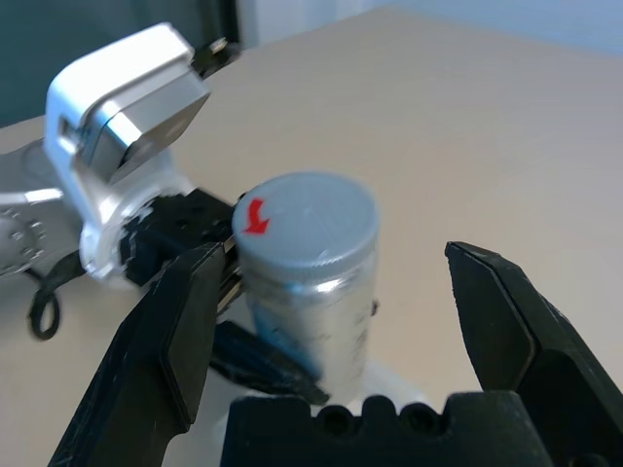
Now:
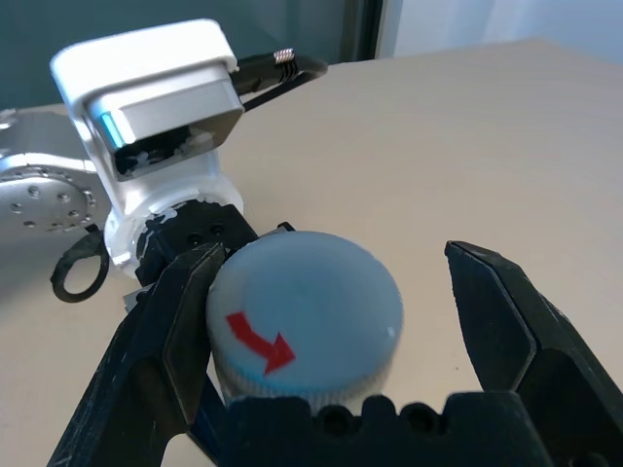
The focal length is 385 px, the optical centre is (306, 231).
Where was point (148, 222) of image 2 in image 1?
[126, 226]
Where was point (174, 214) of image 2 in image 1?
[150, 211]
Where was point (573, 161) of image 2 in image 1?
[446, 106]
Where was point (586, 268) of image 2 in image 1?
[479, 189]
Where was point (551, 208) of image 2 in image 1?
[440, 148]
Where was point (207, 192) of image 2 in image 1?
[168, 186]
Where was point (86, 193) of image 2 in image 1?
[33, 226]
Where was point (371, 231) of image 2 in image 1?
hidden
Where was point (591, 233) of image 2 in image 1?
[475, 161]
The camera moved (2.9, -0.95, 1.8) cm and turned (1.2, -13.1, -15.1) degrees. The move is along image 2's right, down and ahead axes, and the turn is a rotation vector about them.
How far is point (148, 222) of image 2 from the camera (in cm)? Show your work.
Match in image 1: (126, 226)
Lens distortion: small
Without the rotation = (126, 226) rotated by (-1.2, 13.1, 15.1) degrees = (229, 202)
Shift in x = 229 - 148 = 81 px
Pixels from centre = 229 - 306 = -77 px
Depth = (focal length × move right - pixels from centre × move ahead) / shift = (385 × 2.9 - (-77) × 1.8) / 81 = (1116.5 - (-138.6)) / 81 = 1255.1 / 81 = 15.5 cm
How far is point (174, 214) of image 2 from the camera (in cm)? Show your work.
Match in image 1: (150, 211)
Lens distortion: small
Without the rotation = (150, 211) rotated by (-1.2, 13.1, 15.1) degrees = (253, 194)
Shift in x = 253 - 174 = 79 px
Pixels from centre = 253 - 306 = -53 px
Depth = (focal length × move right - pixels from centre × move ahead) / shift = (385 × 2.9 - (-53) × 1.8) / 79 = (1116.5 - (-95.4)) / 79 = 1211.9 / 79 = 15.3 cm
